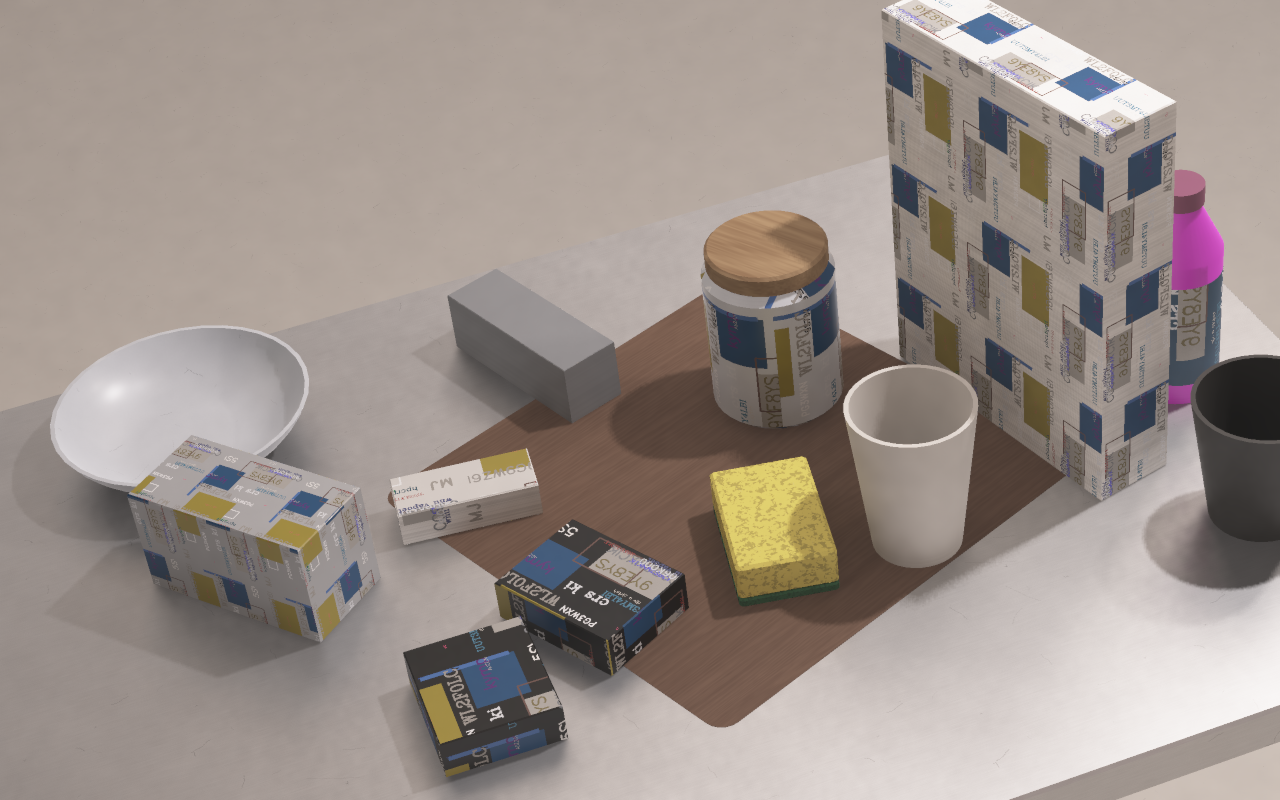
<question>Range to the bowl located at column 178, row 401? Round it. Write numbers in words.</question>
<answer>one hundred seventy-three centimetres</answer>
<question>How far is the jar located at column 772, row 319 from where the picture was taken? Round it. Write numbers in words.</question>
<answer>one hundred fifty-eight centimetres</answer>
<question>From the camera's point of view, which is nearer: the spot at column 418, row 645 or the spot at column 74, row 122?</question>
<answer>the spot at column 418, row 645</answer>
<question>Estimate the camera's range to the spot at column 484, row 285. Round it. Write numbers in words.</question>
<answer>one hundred seventy-three centimetres</answer>
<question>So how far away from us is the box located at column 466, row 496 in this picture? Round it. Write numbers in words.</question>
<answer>one hundred fifty-eight centimetres</answer>
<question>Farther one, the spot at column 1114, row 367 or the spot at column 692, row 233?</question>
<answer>the spot at column 692, row 233</answer>
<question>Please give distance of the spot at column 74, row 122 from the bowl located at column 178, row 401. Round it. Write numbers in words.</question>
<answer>one hundred ninety-seven centimetres</answer>
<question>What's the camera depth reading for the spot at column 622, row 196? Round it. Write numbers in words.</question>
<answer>three hundred twenty-eight centimetres</answer>
